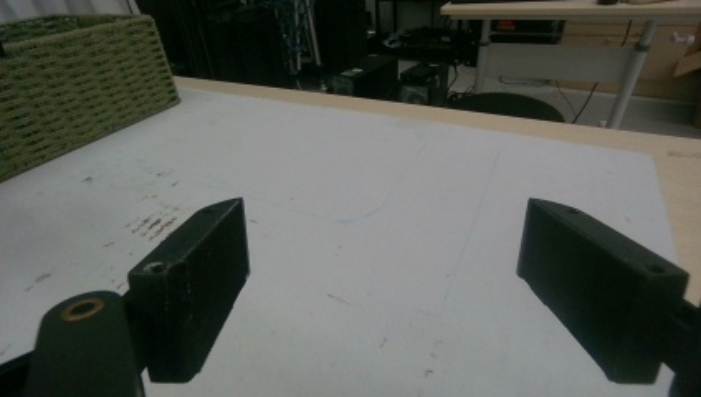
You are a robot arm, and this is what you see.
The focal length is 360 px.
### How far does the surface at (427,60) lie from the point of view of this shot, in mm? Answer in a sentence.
The depth is 2727 millimeters.

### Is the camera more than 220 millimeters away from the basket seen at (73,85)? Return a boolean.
True

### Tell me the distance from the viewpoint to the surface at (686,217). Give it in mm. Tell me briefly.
269 millimeters from the camera.

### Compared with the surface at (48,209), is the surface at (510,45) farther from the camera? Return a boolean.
True

